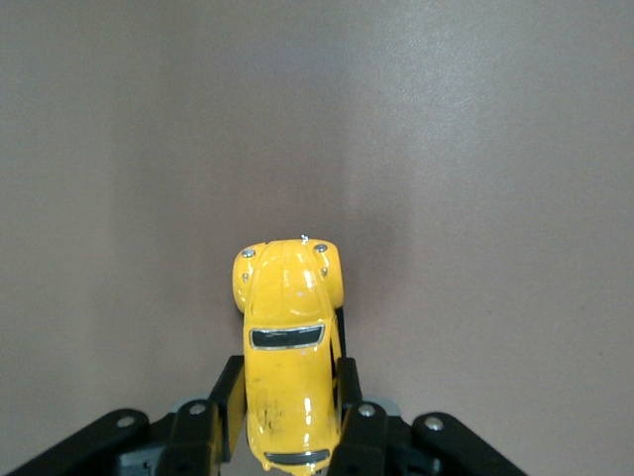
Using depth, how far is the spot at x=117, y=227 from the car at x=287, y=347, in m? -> 0.103m
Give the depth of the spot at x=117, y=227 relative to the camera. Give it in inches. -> 7.2in
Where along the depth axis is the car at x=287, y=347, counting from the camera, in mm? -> 146mm
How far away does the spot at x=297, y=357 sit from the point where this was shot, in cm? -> 14.5cm
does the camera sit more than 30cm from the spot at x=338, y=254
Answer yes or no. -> no
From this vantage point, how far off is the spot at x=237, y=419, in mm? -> 139mm
